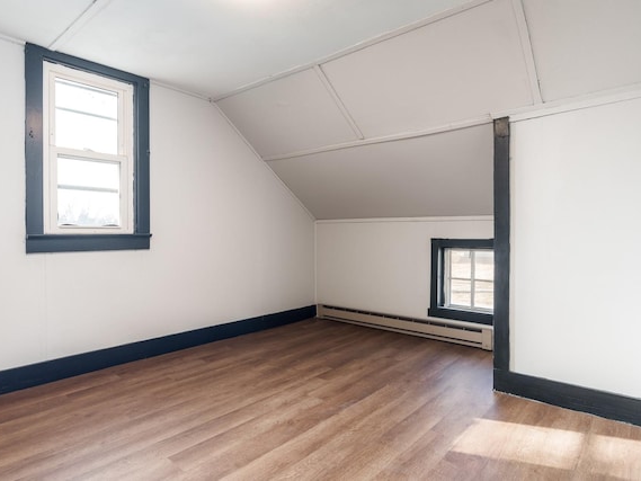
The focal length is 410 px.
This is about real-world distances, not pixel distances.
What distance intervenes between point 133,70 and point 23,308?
5.93 feet

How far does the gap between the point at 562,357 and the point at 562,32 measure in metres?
1.76

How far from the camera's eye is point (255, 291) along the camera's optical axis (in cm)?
404

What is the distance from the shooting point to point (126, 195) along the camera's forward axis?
3.05 m

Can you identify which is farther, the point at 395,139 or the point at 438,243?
the point at 438,243

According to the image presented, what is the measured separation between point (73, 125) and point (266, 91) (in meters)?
1.43

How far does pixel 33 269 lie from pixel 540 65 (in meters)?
3.28

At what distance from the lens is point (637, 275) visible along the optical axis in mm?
2145

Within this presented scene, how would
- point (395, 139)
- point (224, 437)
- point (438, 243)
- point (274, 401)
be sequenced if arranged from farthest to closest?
point (438, 243), point (395, 139), point (274, 401), point (224, 437)

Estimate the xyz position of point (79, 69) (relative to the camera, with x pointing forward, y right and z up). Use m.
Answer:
(2.76, -1.67, 1.18)

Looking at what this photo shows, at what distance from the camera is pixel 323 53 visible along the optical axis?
2689 millimetres

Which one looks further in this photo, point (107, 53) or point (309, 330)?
point (309, 330)

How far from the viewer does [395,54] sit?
256 cm

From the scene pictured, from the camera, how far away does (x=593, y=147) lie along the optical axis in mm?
2256

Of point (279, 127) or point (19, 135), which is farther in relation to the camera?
point (279, 127)

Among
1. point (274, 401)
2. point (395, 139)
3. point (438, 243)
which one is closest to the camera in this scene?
point (274, 401)

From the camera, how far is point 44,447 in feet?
6.06

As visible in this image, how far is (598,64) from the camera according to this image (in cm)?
212

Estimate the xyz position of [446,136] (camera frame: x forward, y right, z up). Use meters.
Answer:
(2.95, 0.90, 0.75)

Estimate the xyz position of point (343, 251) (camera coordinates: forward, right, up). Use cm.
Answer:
(450, 24, -12)

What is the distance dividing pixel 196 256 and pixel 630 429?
3.11m

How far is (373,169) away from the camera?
3.56 m

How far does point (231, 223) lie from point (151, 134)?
105cm
